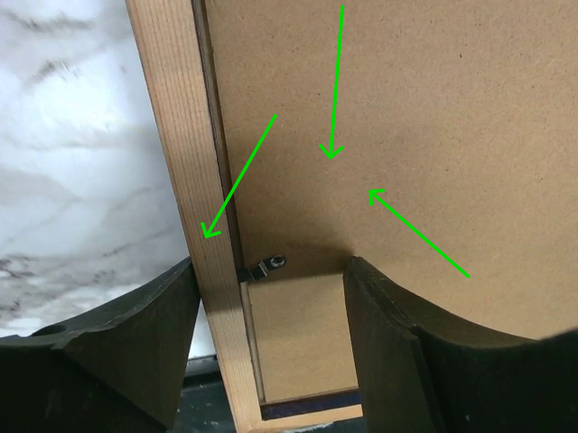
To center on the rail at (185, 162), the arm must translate left.
